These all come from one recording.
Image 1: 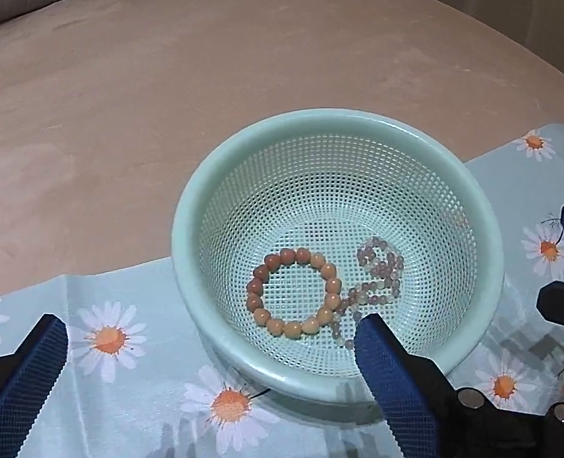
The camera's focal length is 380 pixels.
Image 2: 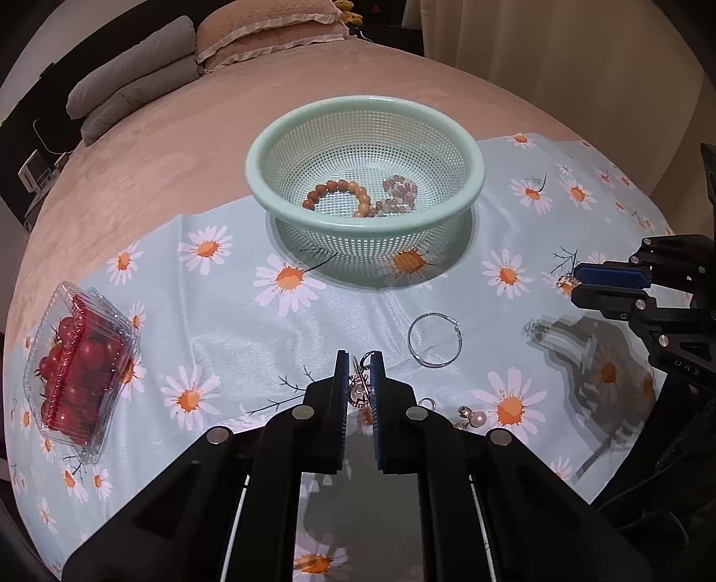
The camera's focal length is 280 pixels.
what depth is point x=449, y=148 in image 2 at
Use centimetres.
24.3 cm
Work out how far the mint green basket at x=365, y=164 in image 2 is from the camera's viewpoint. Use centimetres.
30.7 cm
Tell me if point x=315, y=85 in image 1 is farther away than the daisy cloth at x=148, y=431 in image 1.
Yes
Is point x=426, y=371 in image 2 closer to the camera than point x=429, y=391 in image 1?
No
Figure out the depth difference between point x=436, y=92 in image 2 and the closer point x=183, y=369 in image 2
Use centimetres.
26.2 cm
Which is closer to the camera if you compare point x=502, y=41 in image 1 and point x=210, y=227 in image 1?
Point x=210, y=227 in image 1
